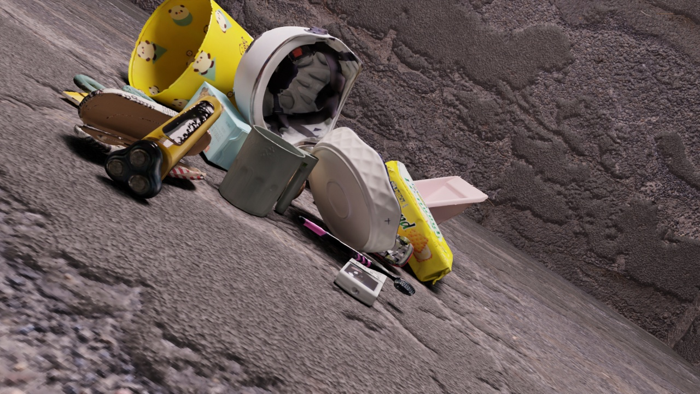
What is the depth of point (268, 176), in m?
0.675
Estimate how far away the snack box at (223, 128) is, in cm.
84.6
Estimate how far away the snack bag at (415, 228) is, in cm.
93.8
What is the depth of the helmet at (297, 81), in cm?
91.8
